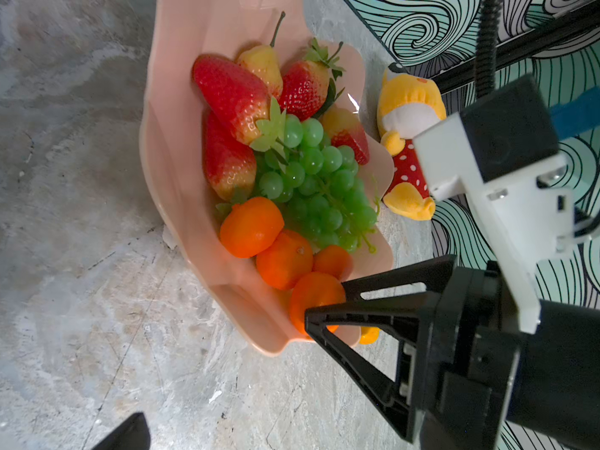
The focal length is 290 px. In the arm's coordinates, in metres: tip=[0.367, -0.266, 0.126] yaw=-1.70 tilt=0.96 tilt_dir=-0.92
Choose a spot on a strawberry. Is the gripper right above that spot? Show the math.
Strawberry: pixel (234, 90)
Spot straight below the gripper: (146, 371)
Gap right in the image: about 0.016 m
Gap up in the image: about 0.151 m
Image right, in the arm's axes = (cos(yaw), sin(yaw)) = (cos(-1.70), sin(-1.70)) = (-0.129, -0.992)
Image up, in the arm's axes = (-sin(yaw), cos(yaw)) = (0.992, -0.129)
Move = gap right * image right + gap up * image up = 0.016 * (-0.129, -0.992) + 0.151 * (0.992, -0.129) = (0.148, -0.035) m
Target = tip + move = (0.367, -0.266) + (0.148, -0.035) = (0.515, -0.301) m
Distance to move = sqrt(0.148^2 + (-0.035)^2) = 0.152 m
Lined up (within 0.02 m)? 0.152 >= 0.02, so no
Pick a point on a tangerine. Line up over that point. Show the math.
Tangerine: pixel (254, 223)
Spot straight below the gripper: (146, 371)
Gap right in the image: about 0.035 m
Gap up in the image: about 0.083 m
Image right, in the arm's axes = (cos(yaw), sin(yaw)) = (cos(-1.70), sin(-1.70)) = (-0.129, -0.992)
Image up, in the arm's axes = (-sin(yaw), cos(yaw)) = (0.992, -0.129)
Move = gap right * image right + gap up * image up = 0.035 * (-0.129, -0.992) + 0.083 * (0.992, -0.129) = (0.078, -0.045) m
Target = tip + move = (0.367, -0.266) + (0.078, -0.045) = (0.445, -0.311) m
Distance to move = sqrt(0.078^2 + (-0.045)^2) = 0.090 m
Lined up to begin with (within 0.02 m)? 0.090 >= 0.02, so no
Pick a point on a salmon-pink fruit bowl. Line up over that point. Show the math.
Salmon-pink fruit bowl: pixel (220, 27)
Spot straight below the gripper: (146, 371)
Gap right in the image: about 0.013 m
Gap up in the image: about 0.198 m
Image right, in the arm's axes = (cos(yaw), sin(yaw)) = (cos(-1.70), sin(-1.70)) = (-0.129, -0.992)
Image up, in the arm's axes = (-sin(yaw), cos(yaw)) = (0.992, -0.129)
Move = gap right * image right + gap up * image up = 0.013 * (-0.129, -0.992) + 0.198 * (0.992, -0.129) = (0.195, -0.038) m
Target = tip + move = (0.367, -0.266) + (0.195, -0.038) = (0.562, -0.304) m
Distance to move = sqrt(0.195^2 + (-0.038)^2) = 0.199 m
Lined up to begin with (within 0.02 m)? 0.199 >= 0.02, so no
